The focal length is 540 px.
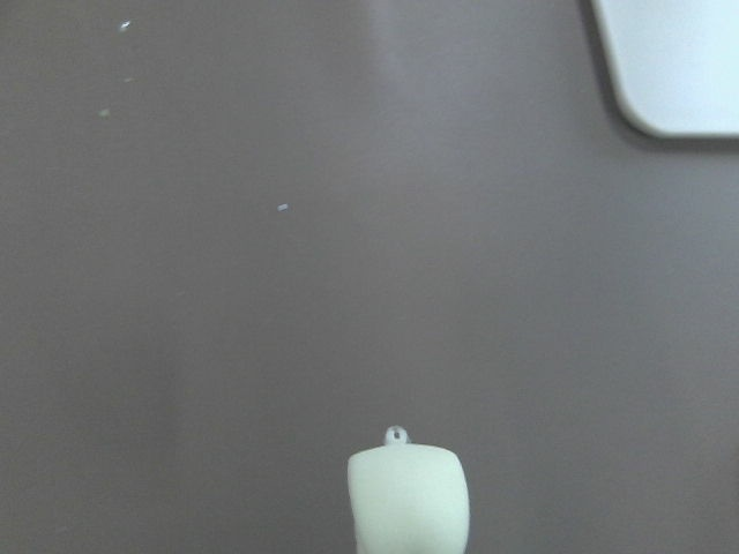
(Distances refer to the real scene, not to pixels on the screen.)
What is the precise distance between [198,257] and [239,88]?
0.11 metres

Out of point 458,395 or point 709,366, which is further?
point 709,366

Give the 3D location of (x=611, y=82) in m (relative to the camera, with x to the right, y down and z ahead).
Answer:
(0.184, -0.151, 0.409)

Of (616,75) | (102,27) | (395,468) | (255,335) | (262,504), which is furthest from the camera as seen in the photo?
(616,75)

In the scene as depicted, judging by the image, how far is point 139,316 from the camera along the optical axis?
11.09 inches

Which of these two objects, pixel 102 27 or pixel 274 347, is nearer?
pixel 274 347

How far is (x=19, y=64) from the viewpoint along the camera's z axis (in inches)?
11.96

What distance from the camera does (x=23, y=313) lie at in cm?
26.9

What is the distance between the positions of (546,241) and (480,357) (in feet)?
0.31

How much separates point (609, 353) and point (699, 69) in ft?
0.87

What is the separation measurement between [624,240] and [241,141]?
26.4cm

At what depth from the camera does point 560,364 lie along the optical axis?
33.4 centimetres

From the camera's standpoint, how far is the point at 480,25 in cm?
39.5

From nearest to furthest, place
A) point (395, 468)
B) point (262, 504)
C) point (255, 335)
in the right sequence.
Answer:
point (395, 468) → point (262, 504) → point (255, 335)

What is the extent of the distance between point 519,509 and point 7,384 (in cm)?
27.4

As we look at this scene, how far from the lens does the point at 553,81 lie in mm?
397

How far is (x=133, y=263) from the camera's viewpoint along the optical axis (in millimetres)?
288

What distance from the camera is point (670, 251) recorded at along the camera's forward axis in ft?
1.25

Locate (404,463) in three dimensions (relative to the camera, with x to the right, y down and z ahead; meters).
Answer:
(0.009, 0.047, 0.139)

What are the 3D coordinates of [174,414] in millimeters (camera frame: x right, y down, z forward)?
(-99, 68, 273)

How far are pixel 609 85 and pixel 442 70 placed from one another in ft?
0.44

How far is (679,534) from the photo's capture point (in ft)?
1.05

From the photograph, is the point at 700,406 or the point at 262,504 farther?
the point at 700,406
